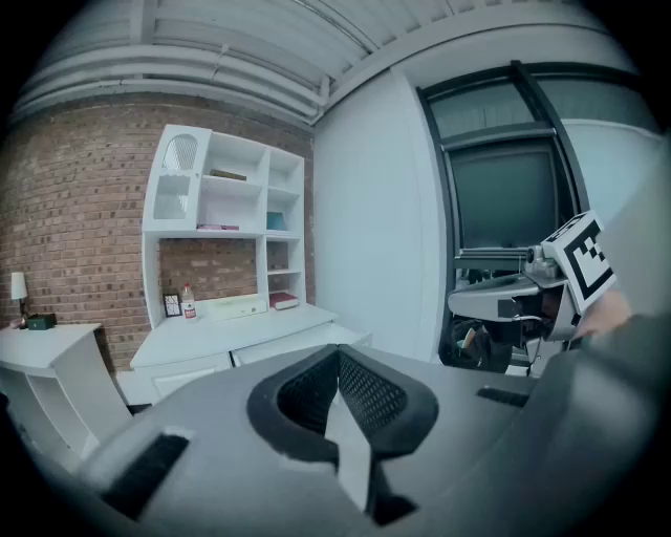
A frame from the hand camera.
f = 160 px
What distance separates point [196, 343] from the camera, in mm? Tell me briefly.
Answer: Point [196, 343] has a depth from the camera of 506 mm.
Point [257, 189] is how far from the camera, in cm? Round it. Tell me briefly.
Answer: The z-distance from the camera to point [257, 189] is 96 cm.
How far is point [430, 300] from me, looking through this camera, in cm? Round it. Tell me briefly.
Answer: The distance from the camera to point [430, 300] is 81 cm.
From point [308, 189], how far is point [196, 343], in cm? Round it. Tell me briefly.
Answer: In the real scene, point [308, 189] and point [196, 343] are separated by 158 cm, point to point.
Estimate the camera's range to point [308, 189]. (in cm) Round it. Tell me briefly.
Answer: The distance from the camera to point [308, 189] is 155 cm.
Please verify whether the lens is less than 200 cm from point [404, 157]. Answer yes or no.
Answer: yes
